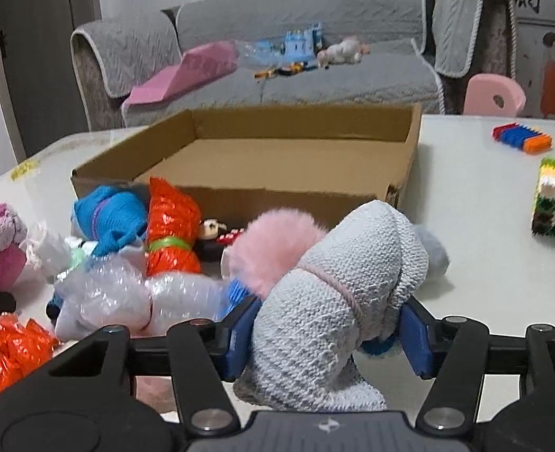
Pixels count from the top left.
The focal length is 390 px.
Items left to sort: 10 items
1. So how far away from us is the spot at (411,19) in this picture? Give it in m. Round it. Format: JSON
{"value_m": 1.4}
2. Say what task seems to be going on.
Picking up and sorting small items
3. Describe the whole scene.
A black gripper with blue fingertips holds a fuzzy grey bundle above a white table. Colourful soft and plastic-wrapped items are piled in front of an open cardboard box. A sofa with grey covers and a small pink chair are in the background.
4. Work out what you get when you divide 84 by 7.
84 divided by 7 is 12.
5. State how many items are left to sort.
10 items
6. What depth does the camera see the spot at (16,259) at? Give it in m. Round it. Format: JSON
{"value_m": 0.3}
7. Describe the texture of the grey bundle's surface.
It looks fuzzy and nubbly, like soft terry or knitted fabric.
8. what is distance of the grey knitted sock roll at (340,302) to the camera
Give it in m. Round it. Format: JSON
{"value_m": 0.1}
